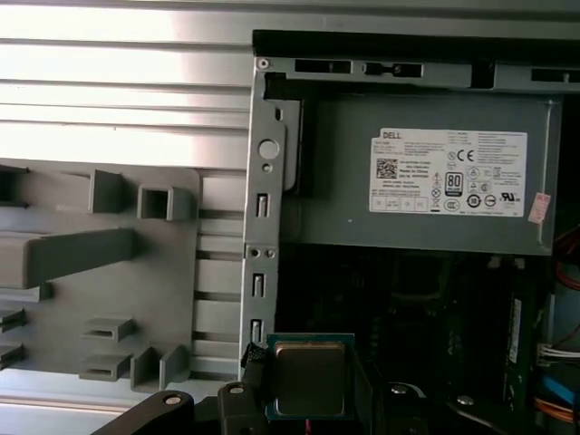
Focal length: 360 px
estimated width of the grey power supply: 0.078 meters
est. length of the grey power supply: 0.122 meters
